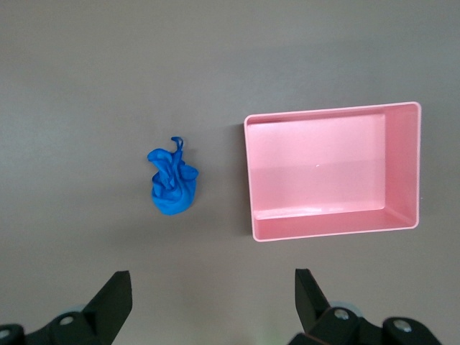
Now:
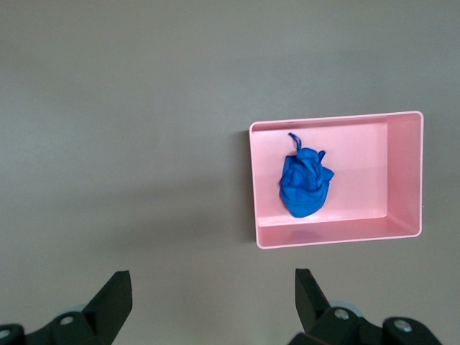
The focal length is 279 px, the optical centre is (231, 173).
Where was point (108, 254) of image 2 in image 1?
[107, 248]
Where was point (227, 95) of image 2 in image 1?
[222, 88]
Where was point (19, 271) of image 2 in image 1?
[20, 265]
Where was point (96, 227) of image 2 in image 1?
[94, 221]
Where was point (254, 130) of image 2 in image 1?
[249, 123]
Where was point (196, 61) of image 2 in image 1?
[191, 53]
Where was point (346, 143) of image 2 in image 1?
[343, 135]
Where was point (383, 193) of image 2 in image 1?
[381, 185]
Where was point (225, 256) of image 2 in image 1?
[222, 249]
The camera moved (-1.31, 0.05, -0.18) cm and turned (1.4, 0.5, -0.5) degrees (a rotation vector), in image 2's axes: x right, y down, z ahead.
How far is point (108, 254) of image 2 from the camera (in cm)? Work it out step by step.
Match in image 1: (107, 248)
Lens distortion: small
Corrected for the turn = (107, 248) rotated by (-1.4, -0.5, 0.5) degrees = (103, 255)
Parallax in x = 103 - 108 = -5 px, too small to triangulate
Estimated depth ≈ 63.5 cm
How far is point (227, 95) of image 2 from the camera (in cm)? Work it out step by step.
Match in image 1: (222, 88)
Lens distortion: small
Corrected for the turn = (222, 88) rotated by (-1.4, -0.5, 0.5) degrees = (220, 95)
Parallax in x = 220 - 227 = -7 px, too small to triangulate
Estimated depth ≈ 58.9 cm
